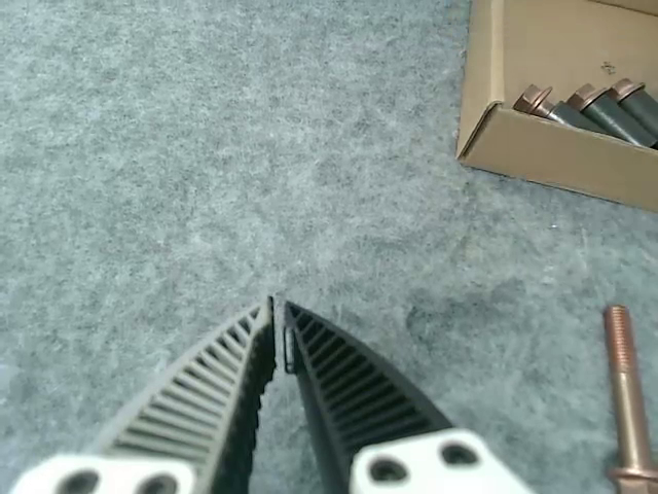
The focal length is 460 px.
- How far into the scene is the point at <37, 371>, counting from the camera? Reply in plain English.
- Roughly 15.8 cm from the viewpoint.
- Estimate the distance from the camera to the point at <547, 305>. Reply in plain English.
- 18.4 cm or so.
- For this image, determine the depth of the point at <513, 292>. Reply in plain English.
- Roughly 18.6 cm from the viewpoint.
